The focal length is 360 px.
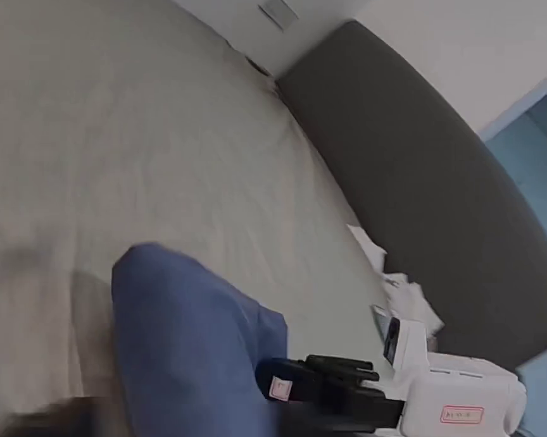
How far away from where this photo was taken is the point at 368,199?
120.9 centimetres

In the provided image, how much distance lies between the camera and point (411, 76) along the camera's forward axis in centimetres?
123.9

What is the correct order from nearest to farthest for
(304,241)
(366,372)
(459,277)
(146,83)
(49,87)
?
(366,372), (49,87), (146,83), (304,241), (459,277)

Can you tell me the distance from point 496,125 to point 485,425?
121.8 centimetres

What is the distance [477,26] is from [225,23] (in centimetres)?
103.3

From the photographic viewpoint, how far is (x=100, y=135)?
0.317 meters

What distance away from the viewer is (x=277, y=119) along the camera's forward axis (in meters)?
1.117

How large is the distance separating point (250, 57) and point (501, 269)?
129.5cm

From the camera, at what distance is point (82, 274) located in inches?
8.26

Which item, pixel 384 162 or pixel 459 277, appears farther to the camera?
pixel 384 162

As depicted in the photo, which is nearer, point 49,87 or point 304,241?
point 49,87

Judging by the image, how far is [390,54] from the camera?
131.7 cm

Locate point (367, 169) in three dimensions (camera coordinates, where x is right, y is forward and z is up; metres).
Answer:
(0.331, 1.242, 0.170)

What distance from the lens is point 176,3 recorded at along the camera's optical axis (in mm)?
1208

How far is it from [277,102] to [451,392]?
127.2 centimetres

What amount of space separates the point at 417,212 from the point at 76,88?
1017 millimetres

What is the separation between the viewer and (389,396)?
22.0cm

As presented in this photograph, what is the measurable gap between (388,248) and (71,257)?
3.402 ft

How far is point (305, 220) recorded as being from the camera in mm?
714

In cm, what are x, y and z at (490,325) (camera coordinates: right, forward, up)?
(61.4, 87.3, -27.4)

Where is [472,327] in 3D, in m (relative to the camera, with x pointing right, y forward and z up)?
(0.570, 0.899, -0.286)

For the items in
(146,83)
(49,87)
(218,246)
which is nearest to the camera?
(49,87)

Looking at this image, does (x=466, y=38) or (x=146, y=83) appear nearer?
(x=146, y=83)
